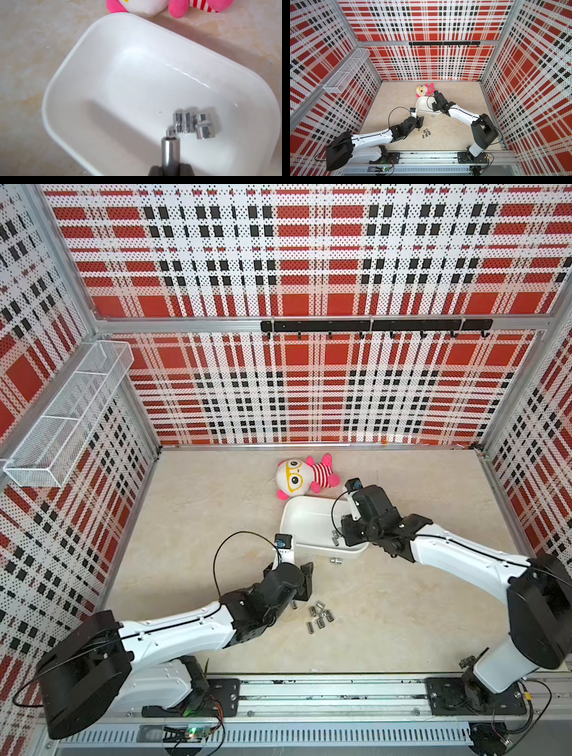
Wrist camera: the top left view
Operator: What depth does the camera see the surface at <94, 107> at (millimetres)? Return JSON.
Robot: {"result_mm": 254}
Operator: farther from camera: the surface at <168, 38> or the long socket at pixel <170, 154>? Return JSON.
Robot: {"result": "surface at <168, 38>"}
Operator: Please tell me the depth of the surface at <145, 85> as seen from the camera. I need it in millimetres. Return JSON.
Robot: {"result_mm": 240}
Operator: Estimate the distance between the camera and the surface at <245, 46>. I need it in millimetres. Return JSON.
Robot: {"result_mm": 212}
